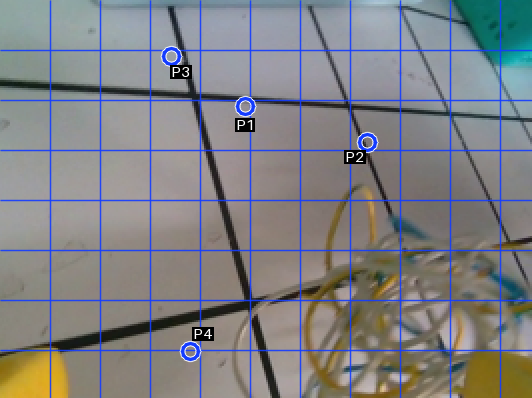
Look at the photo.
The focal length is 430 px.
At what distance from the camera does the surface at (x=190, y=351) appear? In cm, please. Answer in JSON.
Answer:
{"answer_cm": 15.3}
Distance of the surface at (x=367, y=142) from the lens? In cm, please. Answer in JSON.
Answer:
{"answer_cm": 25.4}
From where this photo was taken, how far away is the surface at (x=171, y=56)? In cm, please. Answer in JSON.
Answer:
{"answer_cm": 20.8}
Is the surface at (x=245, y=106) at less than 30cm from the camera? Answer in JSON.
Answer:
{"answer": true}
